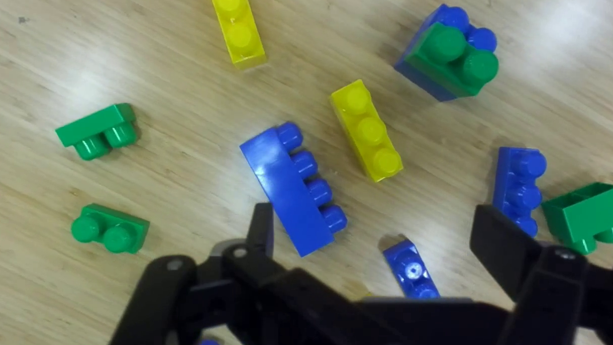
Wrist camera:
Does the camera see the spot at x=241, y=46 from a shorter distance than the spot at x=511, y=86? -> yep
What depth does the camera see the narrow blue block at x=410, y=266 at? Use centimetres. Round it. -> approx. 36 cm
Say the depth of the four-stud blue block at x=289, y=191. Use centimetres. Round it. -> approx. 36 cm
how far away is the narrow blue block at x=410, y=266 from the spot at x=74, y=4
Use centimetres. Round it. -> approx. 42 cm
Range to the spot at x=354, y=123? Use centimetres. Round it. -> approx. 35 cm
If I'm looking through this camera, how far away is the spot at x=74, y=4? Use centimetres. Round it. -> approx. 36 cm
